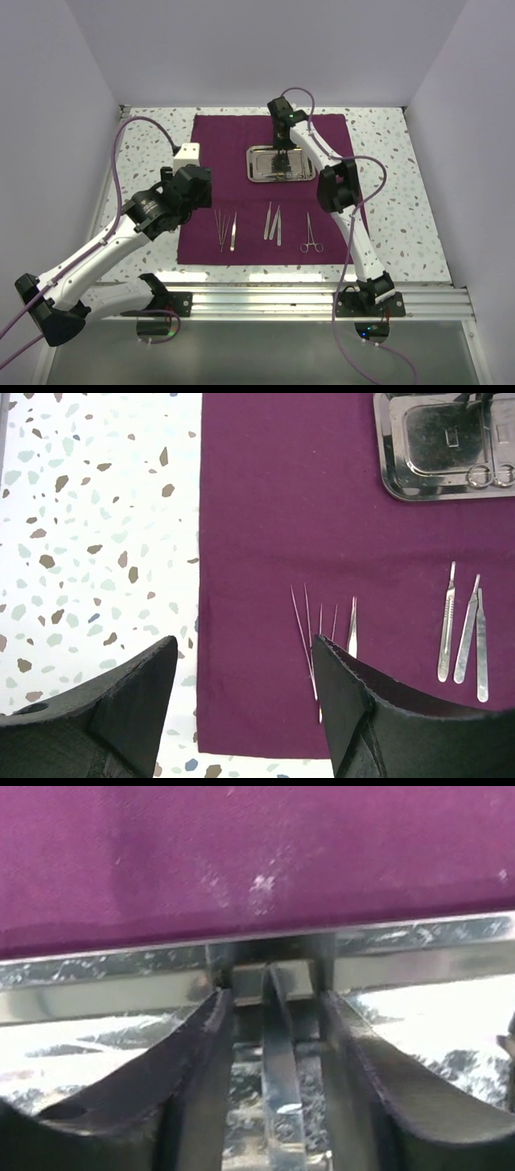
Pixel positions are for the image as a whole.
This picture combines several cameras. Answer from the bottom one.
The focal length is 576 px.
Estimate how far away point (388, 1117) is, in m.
0.068
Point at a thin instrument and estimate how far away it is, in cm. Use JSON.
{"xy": [283, 1088], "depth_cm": 15.7}
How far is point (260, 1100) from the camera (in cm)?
15.9
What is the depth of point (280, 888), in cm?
14.0
